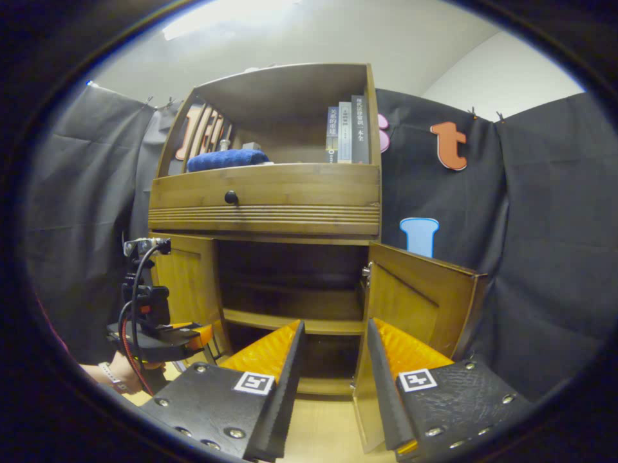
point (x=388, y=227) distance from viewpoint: 71.8 centimetres
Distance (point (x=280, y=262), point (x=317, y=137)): 56.0 centimetres
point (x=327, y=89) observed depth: 54.6 centimetres
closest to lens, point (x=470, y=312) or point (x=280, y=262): point (x=470, y=312)
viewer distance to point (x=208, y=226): 37.3 centimetres
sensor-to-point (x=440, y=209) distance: 68.7 centimetres
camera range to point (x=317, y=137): 74.7 centimetres
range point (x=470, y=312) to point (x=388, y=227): 68.2 centimetres
